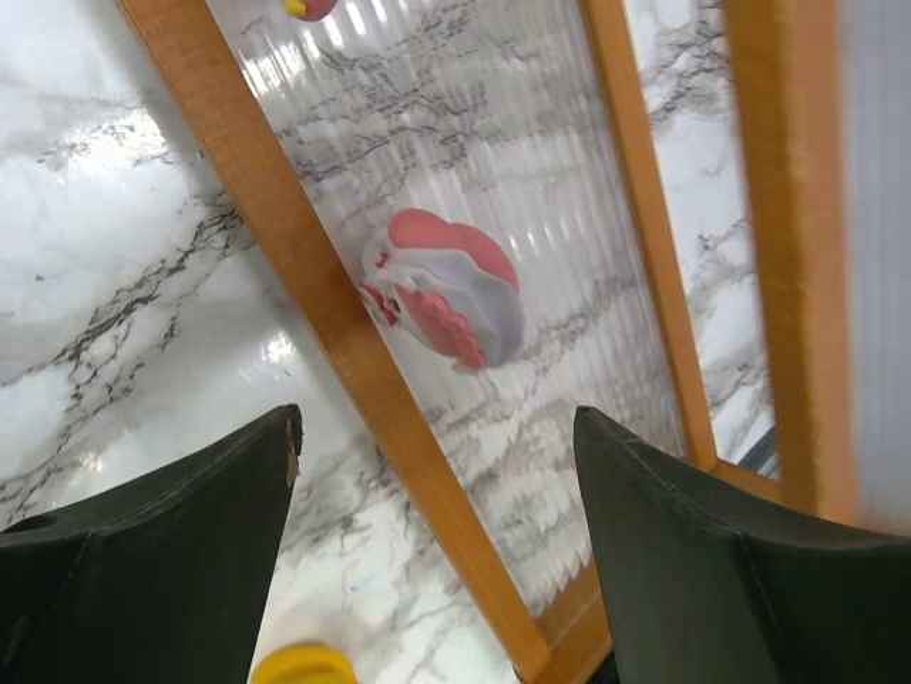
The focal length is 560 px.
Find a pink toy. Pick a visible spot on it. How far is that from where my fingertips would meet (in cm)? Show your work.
Where the fingertips would meet: at (435, 419), depth ≈ 14.9 cm
Pink toy: at (441, 281), depth ≈ 15.4 cm
Forward = object depth - fingertip depth = 15.4 - 14.9 = 0.5 cm
Right of the fingertips ≈ 0.2 cm
Down from the fingertips ≈ -3.7 cm
Straight-line distance = √(forward² + right² + down²) = √(0.5² + 0.2² + (-3.7)²) = 3.7 cm
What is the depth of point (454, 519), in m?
0.242
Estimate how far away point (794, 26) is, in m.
0.075
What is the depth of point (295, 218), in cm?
17.5
